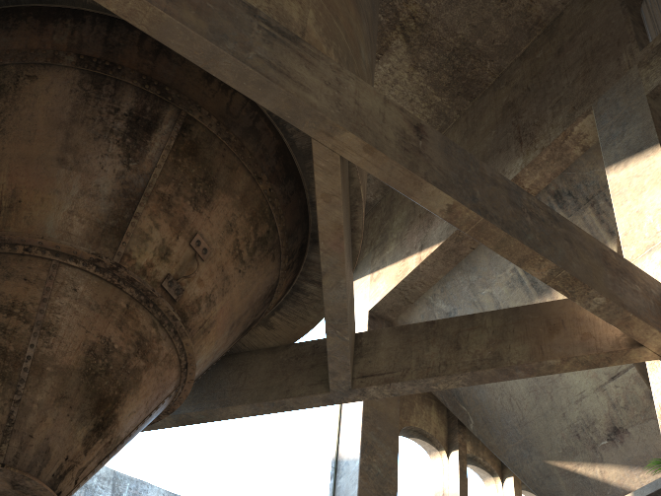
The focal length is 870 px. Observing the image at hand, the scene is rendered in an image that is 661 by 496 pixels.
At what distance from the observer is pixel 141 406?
18.3 feet

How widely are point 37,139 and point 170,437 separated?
21593mm

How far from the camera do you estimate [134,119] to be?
18.7 feet

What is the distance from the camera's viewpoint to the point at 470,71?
39.0 feet

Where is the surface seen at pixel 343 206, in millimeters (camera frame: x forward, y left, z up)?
(6091, -92, 276)

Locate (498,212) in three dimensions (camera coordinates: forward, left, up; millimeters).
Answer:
(6112, -1165, 238)

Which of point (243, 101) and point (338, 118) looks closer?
point (338, 118)

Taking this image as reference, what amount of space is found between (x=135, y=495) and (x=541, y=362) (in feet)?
150

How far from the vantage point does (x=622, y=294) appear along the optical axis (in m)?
6.52

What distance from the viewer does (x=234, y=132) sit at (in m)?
6.09

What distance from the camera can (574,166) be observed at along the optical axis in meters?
10.0

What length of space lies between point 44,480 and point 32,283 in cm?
117

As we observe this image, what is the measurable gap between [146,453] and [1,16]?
829 inches

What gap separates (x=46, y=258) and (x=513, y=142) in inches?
266

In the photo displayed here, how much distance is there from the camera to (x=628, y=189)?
26.9ft

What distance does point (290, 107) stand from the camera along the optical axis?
5478mm

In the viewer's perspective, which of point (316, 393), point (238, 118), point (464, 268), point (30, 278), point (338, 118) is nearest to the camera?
point (30, 278)

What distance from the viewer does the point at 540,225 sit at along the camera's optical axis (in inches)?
251

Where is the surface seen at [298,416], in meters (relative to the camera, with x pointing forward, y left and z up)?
(28.79, 1.09, -5.65)

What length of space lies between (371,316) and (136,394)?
657 cm

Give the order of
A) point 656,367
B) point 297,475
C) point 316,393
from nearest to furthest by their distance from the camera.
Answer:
point 656,367 → point 316,393 → point 297,475

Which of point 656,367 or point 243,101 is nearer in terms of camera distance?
point 243,101
